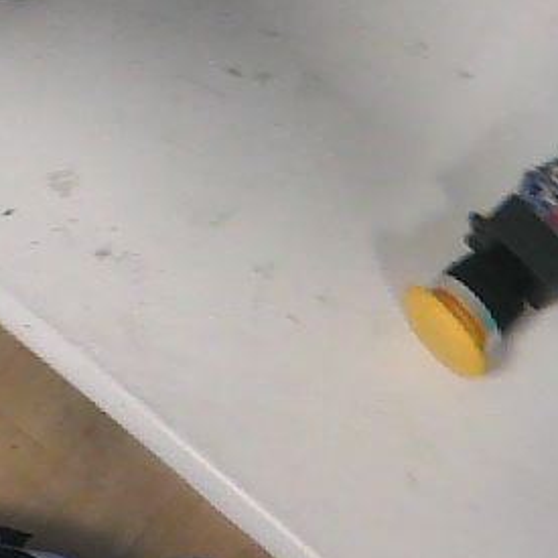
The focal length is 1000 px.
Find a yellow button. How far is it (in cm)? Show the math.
Position in the image: (441, 319)
Edge pixels: (407, 288), (487, 368)
Apparent size = sqrt((487 - 407)**2 + (368 - 288)**2) = 113 px
Physical size ~ 3.7 cm
Depth = focal length * physical size / apparent size = 1000 * 3.7 / 113 = 32.7 cm
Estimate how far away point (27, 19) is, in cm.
37.4
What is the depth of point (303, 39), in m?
0.373
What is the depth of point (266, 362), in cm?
34.9
